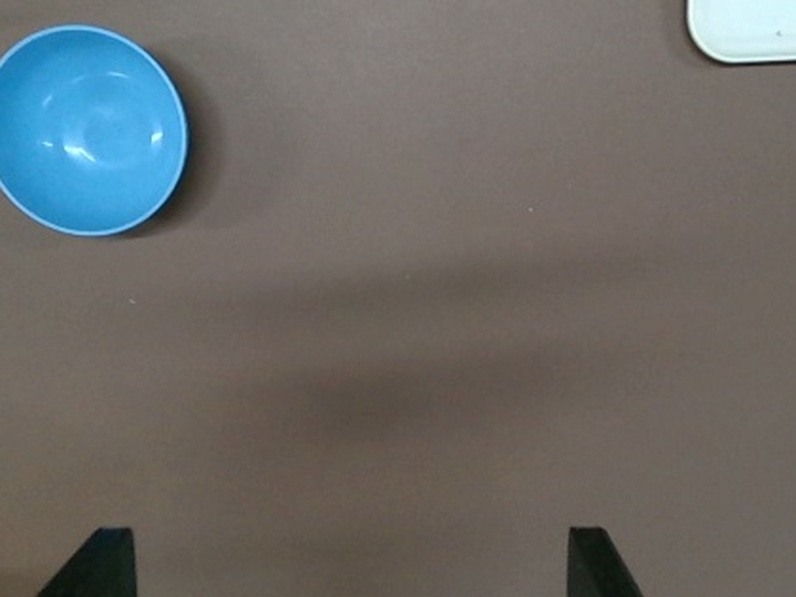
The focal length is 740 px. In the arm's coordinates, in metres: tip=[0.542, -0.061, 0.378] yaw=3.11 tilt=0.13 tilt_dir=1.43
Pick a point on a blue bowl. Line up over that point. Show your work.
Blue bowl: at (84, 126)
Where the gripper would land: (393, 237)
Error right in the picture ≈ -0.214 m
Error up in the picture ≈ 0.084 m
Picture right, in the arm's axes = (cos(yaw), sin(yaw)) = (cos(3.11), sin(3.11)) = (-1.000, 0.032)
Picture up, in the arm's axes = (-sin(yaw), cos(yaw)) = (-0.032, -1.000)
Move = error right · picture right + error up · picture up = -0.214 · (-1.000, 0.032) + 0.084 · (-0.032, -1.000) = (0.211, -0.091) m
Goal = tip + move = (0.542, -0.061) + (0.211, -0.091) = (0.753, -0.152) m
Length of the move = √(0.211² + (-0.091)²) = 0.230 m
Lined up already (within 0.02 m)? 0.230 ≥ 0.02, so no
